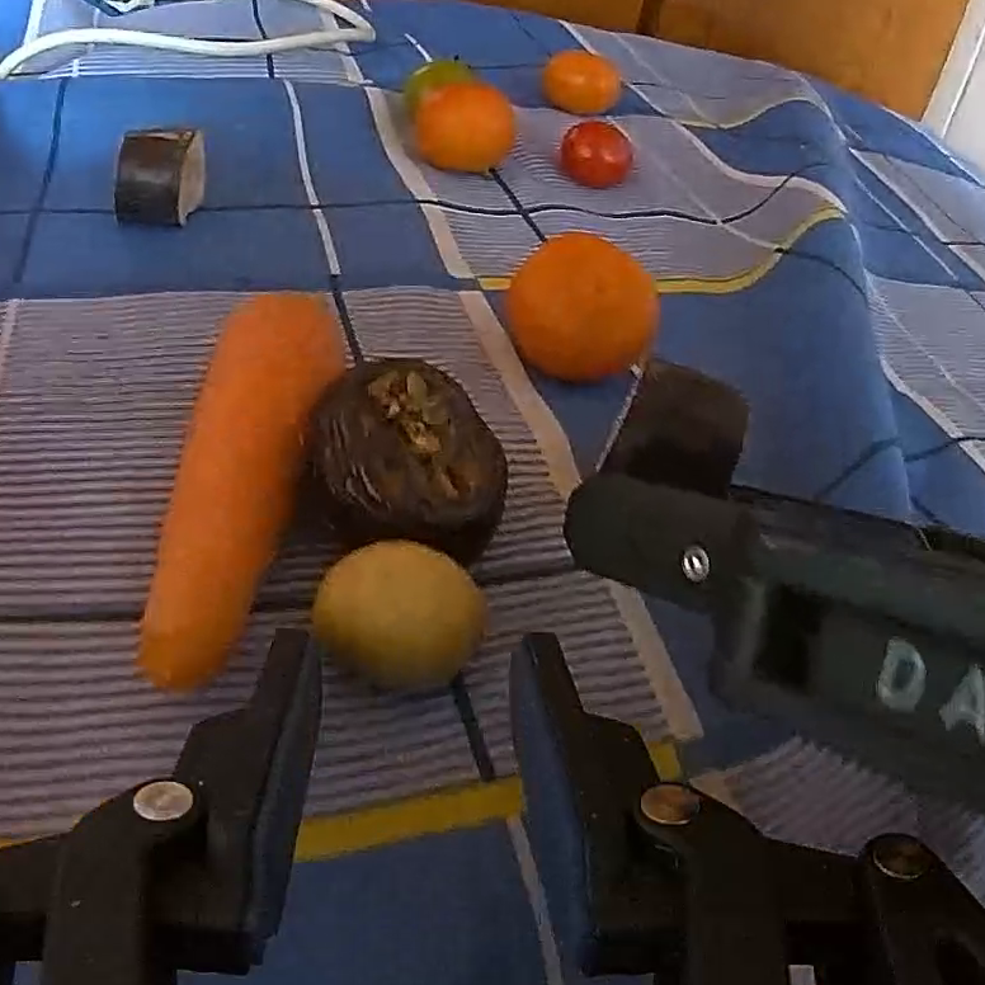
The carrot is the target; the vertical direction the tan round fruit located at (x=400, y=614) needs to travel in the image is up.
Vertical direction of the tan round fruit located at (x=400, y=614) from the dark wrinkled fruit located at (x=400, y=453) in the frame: down
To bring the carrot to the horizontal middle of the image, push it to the right.
